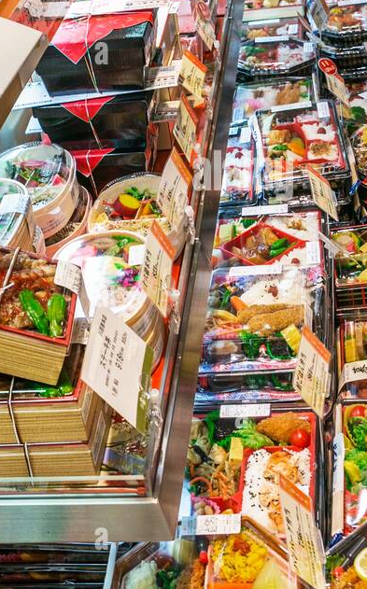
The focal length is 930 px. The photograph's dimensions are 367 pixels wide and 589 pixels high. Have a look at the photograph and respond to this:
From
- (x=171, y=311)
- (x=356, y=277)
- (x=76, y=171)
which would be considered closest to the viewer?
(x=171, y=311)

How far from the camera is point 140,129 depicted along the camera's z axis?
86.0 inches

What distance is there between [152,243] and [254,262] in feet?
2.95

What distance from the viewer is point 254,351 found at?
227 centimetres

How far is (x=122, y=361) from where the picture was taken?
1.35 metres

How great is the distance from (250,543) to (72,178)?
0.88 metres

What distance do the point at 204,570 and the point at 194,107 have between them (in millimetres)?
1165

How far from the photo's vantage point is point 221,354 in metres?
2.31

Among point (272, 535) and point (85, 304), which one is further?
point (272, 535)

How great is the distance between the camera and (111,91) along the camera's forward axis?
218 centimetres

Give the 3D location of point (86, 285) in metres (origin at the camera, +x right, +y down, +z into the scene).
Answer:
(-0.18, -0.02, 1.72)

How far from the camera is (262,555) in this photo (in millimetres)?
1867

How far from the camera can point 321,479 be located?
6.63ft

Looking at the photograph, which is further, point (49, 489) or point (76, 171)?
point (76, 171)

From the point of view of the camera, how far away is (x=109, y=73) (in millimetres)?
2168

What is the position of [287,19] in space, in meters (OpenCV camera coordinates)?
(0.44, -1.18, 3.87)

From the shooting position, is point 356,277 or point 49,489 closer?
point 49,489

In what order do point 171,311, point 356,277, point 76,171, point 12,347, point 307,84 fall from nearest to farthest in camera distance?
point 12,347, point 171,311, point 76,171, point 356,277, point 307,84

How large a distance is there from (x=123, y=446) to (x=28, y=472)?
0.14 m

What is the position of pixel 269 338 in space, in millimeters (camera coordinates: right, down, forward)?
(213, 107, 2298)

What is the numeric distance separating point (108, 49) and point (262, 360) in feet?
2.72

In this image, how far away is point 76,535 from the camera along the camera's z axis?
1.39 metres

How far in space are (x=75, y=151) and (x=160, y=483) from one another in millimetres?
1077
